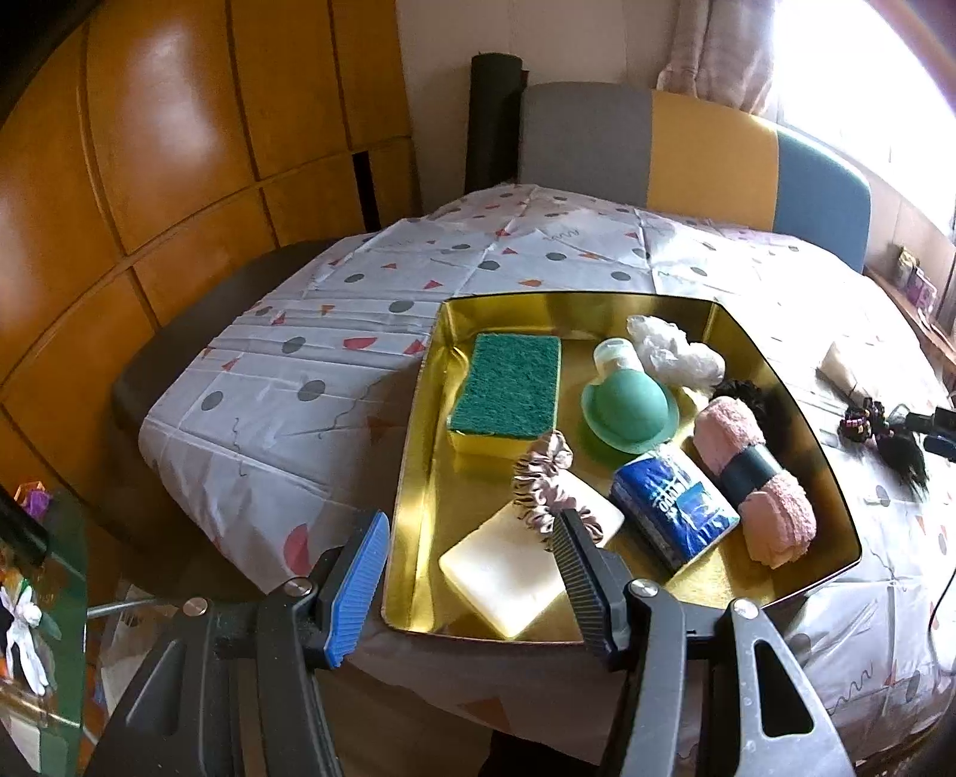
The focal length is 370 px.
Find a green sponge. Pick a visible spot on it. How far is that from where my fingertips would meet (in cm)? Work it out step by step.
Where the fingertips would meet: at (469, 513), depth ≈ 13.1 cm
Green sponge: at (508, 389), depth ≈ 25.5 cm
Ahead = object depth - fingertip depth = 25.5 - 13.1 = 12.4 cm
Right of the fingertips ≈ 2.7 cm
Down from the fingertips ≈ -5.4 cm
Total distance = √(ahead² + right² + down²) = √(12.4² + 2.7² + (-5.4)²) = 13.8 cm
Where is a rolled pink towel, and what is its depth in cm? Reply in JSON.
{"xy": [759, 479], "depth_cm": 17.6}
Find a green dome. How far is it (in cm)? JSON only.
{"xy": [628, 407], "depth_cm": 22.9}
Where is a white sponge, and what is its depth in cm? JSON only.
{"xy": [514, 568], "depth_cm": 17.5}
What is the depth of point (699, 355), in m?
0.24
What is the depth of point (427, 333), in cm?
36.7
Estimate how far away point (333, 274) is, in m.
0.52
